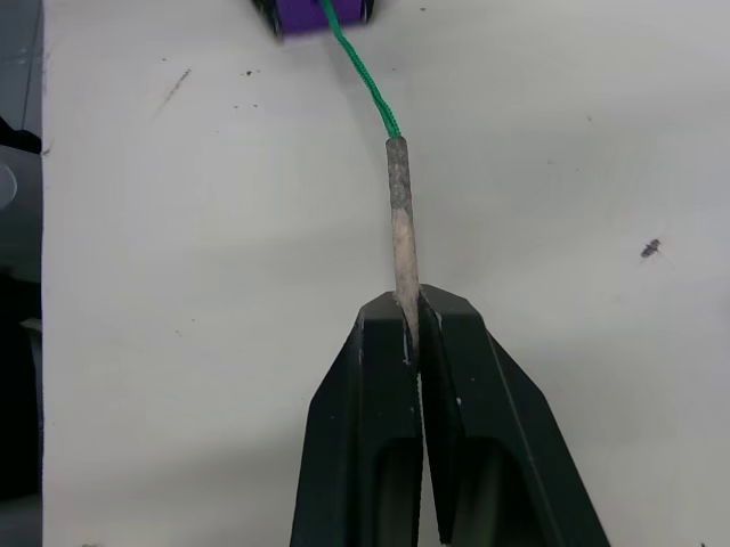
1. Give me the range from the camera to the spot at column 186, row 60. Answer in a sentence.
From where the picture was taken, the spot at column 186, row 60 is about 15.9 cm away.
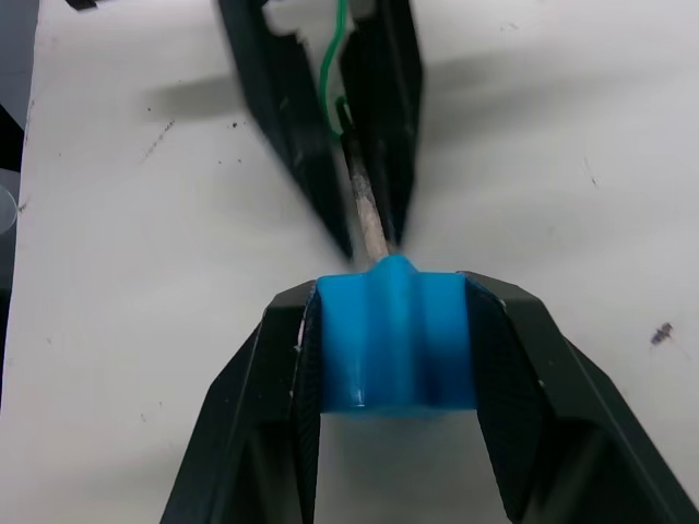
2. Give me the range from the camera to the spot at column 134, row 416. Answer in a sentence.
From where the picture was taken, the spot at column 134, row 416 is about 10.4 cm away.
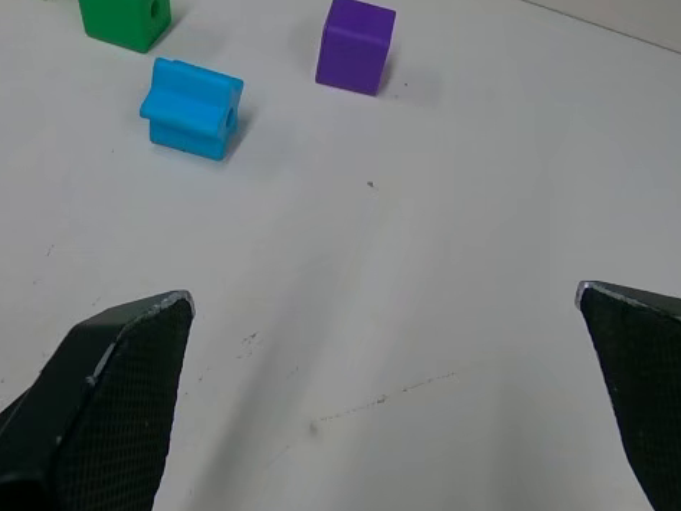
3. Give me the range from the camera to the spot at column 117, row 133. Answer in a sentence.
From where the picture was taken, the spot at column 117, row 133 is about 22.3 cm away.
